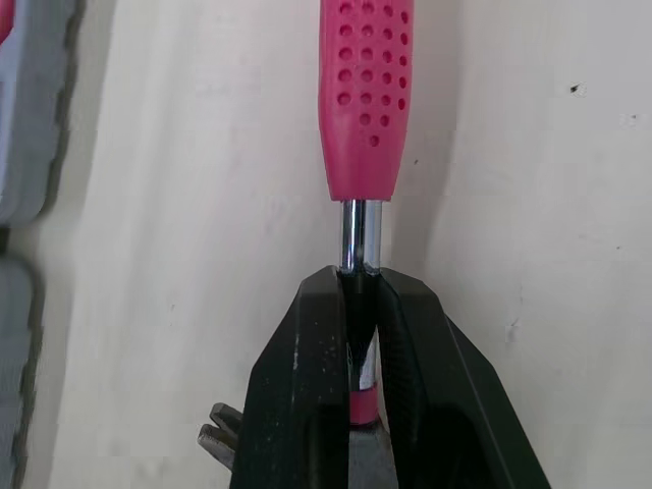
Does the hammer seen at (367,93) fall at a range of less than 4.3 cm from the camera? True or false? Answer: False
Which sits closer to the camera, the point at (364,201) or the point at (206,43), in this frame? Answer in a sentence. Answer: Depth-wise, of the point at (364,201) and the point at (206,43), the nearer is the point at (364,201).
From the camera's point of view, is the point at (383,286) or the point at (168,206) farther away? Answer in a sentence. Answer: Looking at the point at (168,206) and the point at (383,286), the one further back is the point at (168,206).
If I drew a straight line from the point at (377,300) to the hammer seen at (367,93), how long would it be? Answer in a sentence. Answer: distance from the point at (377,300) to the hammer seen at (367,93) is roughly 4.7 cm
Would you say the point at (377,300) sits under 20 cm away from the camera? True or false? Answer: True
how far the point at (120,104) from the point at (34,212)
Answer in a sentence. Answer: The point at (34,212) lies at a distance from the point at (120,104) of about 4.9 cm.
